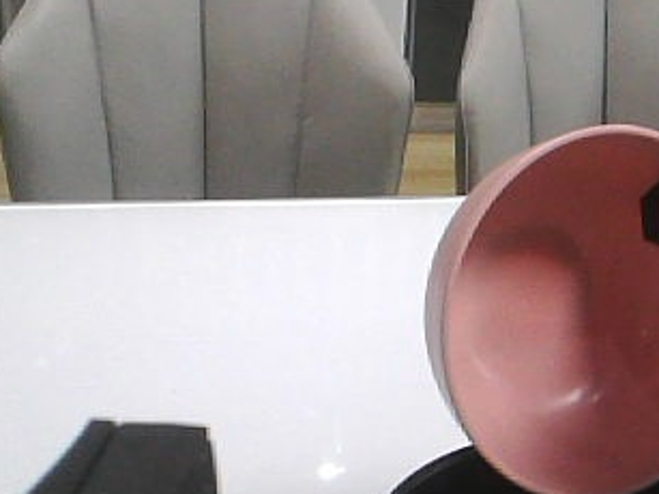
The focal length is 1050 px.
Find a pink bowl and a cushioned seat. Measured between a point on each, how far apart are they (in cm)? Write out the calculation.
Pink bowl: at (580, 340), depth ≈ 41.7 cm
Cushioned seat: at (198, 54), depth ≈ 130.8 cm
Offset in the image plane ≈ 47.3 cm
Depth offset = 130.8 − 41.7 = 89.1 cm
Total distance = √(offset in the image plane² + depth offset²) = √(47.3² + 89.1²) = 100.9 cm
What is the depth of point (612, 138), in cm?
37.1
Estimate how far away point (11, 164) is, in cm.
119.3
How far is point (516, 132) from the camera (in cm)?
133.9
